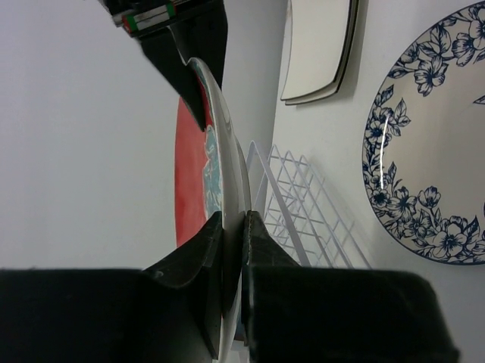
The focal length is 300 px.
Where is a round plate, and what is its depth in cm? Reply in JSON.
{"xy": [423, 150], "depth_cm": 29.2}
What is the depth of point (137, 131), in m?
0.737
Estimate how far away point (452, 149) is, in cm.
26.2
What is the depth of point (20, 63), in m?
0.658
